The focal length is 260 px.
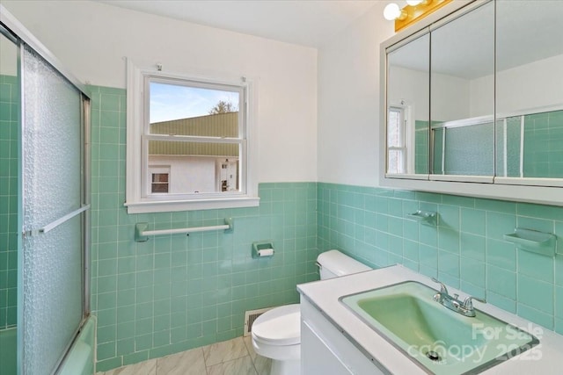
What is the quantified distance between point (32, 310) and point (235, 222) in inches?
48.0

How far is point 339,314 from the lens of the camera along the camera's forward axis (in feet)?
3.29

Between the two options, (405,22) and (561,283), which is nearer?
(561,283)

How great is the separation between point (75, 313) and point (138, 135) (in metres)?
1.15

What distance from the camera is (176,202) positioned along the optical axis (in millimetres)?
1871

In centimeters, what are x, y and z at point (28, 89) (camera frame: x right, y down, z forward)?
(-97, -38, 101)

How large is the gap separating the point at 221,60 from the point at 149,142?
0.82 m

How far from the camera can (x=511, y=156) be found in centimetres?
87

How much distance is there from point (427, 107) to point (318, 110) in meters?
1.24

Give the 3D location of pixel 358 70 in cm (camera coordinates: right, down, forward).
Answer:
(53, -81, 182)

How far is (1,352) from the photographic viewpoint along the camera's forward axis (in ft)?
4.76

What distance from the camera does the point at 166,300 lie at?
74.4 inches

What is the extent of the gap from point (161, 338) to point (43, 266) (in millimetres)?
1054

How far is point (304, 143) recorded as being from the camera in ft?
7.60

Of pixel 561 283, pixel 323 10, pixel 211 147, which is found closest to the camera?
pixel 561 283

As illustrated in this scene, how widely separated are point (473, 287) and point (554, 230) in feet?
1.29

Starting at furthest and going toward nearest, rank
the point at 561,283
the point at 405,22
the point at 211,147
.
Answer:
the point at 211,147
the point at 405,22
the point at 561,283

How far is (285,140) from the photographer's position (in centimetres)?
224

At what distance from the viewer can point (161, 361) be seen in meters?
1.84

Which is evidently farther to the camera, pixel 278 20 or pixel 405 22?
pixel 278 20

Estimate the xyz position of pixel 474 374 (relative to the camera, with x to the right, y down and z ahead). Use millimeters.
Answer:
(534, 518, 725)

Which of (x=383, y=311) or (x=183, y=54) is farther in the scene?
(x=183, y=54)

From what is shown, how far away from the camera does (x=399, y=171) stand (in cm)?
129
